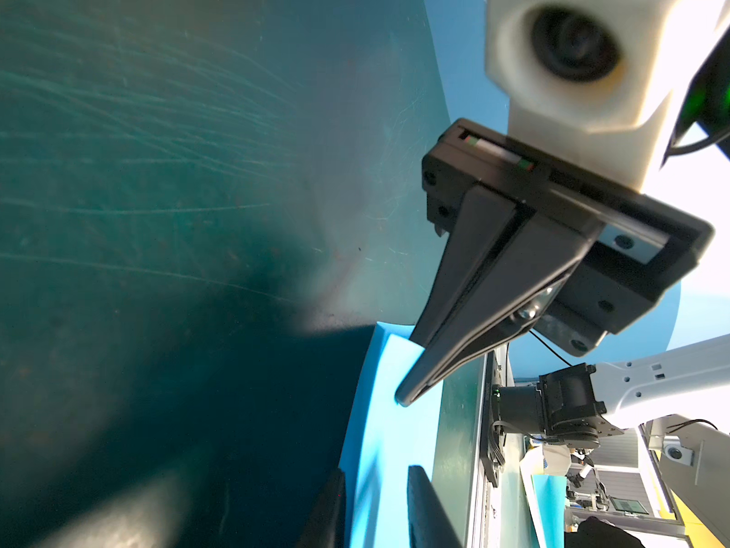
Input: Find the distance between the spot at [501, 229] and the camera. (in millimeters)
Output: 114 millimeters
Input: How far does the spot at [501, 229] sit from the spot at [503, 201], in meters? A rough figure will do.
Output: 0.01 meters
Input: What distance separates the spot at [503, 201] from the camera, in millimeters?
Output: 118 millimeters
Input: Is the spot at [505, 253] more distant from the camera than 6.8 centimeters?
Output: yes
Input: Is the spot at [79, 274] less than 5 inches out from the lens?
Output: yes
